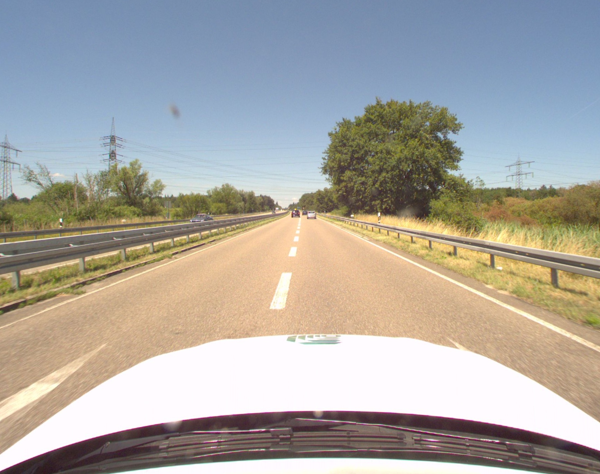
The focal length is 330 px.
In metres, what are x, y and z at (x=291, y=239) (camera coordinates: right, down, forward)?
(-0.42, 0.09, 18.06)

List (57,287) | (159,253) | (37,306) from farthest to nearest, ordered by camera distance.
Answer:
(159,253) → (57,287) → (37,306)

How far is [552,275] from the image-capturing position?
280 inches

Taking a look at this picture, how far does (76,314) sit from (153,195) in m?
62.3

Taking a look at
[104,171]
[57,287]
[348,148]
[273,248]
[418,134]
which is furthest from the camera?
[104,171]

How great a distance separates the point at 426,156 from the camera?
33838 mm

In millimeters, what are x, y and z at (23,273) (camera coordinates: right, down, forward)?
(-6565, 819, 8241)

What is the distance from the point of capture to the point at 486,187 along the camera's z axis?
161 feet

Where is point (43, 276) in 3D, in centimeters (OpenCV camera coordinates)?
(-618, 90, 834)

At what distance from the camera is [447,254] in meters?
10.3

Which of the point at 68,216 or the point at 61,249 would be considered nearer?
the point at 61,249

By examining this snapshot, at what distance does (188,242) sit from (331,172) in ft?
108

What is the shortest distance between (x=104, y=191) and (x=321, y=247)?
139 ft

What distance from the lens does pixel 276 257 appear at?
11139mm

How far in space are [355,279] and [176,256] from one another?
23.0 feet

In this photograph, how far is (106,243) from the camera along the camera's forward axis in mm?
9406

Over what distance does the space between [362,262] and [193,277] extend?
15.4ft

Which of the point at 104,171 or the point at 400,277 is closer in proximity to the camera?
the point at 400,277

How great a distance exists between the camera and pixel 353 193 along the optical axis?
40.7 m

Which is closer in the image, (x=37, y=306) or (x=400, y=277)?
(x=37, y=306)

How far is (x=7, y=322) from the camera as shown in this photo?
5017 mm

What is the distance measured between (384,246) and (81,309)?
11.0 m

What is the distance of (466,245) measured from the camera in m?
9.06
